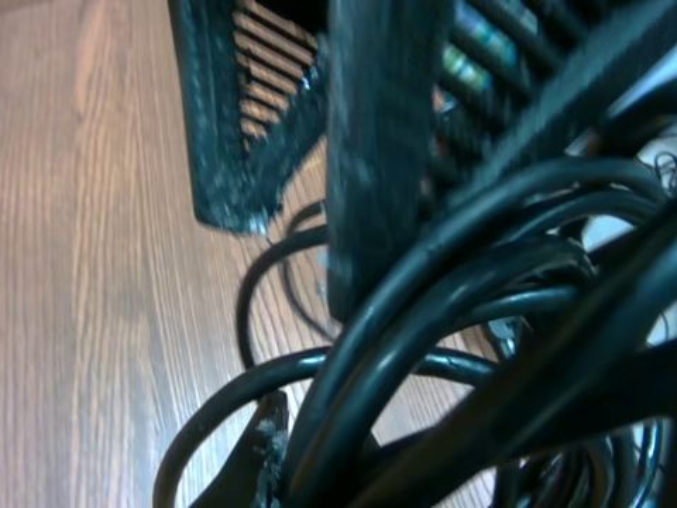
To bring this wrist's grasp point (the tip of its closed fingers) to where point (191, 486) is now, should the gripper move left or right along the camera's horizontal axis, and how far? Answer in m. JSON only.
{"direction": "left", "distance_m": 0.113}

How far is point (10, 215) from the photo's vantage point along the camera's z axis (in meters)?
0.489

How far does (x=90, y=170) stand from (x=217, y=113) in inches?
19.14

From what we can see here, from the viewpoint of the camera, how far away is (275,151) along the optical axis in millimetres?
111

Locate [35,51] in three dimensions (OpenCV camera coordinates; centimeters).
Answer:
(-41.8, -28.0, 61.0)

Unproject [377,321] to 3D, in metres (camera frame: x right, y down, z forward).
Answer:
(0.005, 0.009, 0.065)

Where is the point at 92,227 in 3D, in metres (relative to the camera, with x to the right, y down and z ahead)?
(-0.262, -0.028, 0.474)

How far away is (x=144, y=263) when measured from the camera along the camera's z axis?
45.1 cm

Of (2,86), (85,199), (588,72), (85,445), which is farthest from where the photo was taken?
(2,86)

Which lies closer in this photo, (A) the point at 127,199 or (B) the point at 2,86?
(A) the point at 127,199

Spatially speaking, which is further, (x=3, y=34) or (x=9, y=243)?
(x=3, y=34)

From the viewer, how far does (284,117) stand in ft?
0.366

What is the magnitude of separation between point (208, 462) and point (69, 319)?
19.6 cm

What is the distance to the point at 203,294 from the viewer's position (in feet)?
1.418

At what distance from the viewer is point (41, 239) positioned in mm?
471

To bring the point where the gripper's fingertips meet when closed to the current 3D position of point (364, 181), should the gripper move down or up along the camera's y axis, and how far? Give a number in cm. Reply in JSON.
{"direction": "up", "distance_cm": 4.2}

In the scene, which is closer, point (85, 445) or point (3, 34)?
point (85, 445)

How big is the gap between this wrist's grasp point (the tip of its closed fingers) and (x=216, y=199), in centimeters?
5.2

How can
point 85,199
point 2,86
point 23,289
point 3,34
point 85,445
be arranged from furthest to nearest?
point 3,34
point 2,86
point 85,199
point 23,289
point 85,445

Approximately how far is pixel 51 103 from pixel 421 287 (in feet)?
2.139

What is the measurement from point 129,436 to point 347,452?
37.8 cm

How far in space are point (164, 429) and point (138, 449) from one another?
25 mm

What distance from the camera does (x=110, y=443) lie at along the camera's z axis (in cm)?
37.6

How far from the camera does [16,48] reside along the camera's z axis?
0.616 metres

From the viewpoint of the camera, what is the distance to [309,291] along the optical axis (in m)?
0.428

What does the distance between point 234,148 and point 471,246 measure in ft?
0.202

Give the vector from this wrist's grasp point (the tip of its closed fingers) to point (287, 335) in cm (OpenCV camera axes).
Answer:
(-4.1, 3.9, 31.5)
